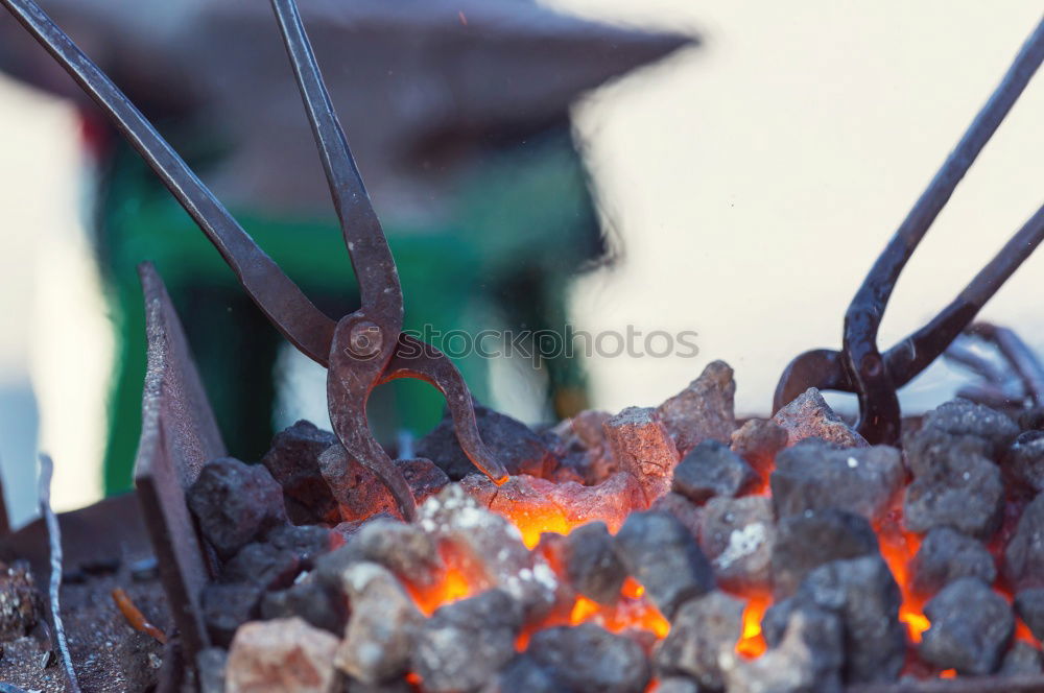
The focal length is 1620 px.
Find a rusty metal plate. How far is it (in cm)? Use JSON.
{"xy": [174, 460], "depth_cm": 62.9}
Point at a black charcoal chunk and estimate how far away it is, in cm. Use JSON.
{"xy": [495, 438], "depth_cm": 76.8}
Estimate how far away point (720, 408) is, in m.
0.773
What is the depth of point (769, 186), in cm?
99.1
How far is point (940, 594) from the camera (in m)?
0.583
